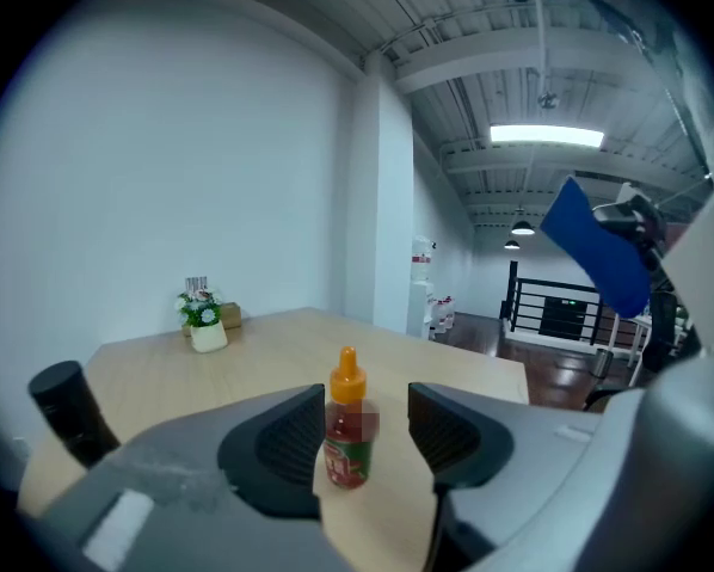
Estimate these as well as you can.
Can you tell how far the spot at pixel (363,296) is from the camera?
1156 mm.
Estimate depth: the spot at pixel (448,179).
2738 mm.
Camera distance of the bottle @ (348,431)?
127 mm.
